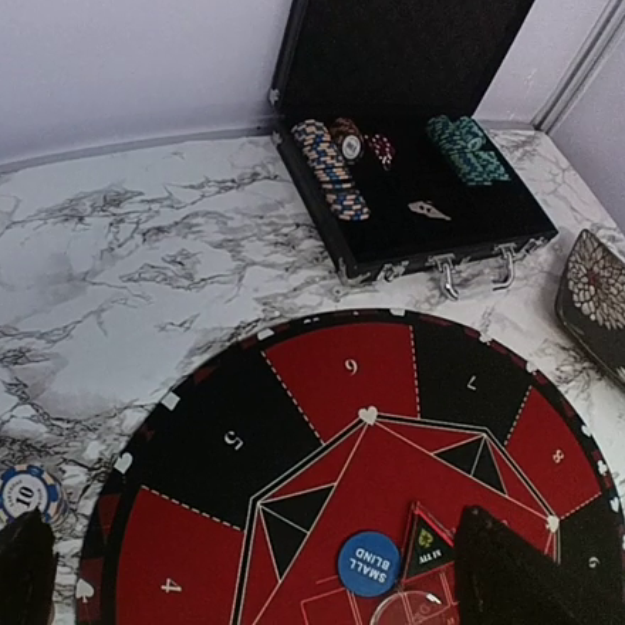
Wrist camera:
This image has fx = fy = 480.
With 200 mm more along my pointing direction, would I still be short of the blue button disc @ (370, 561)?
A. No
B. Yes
A. No
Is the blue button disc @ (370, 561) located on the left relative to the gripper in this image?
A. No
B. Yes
A. No
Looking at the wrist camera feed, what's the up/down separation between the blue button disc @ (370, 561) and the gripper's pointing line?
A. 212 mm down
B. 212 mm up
A. 212 mm down
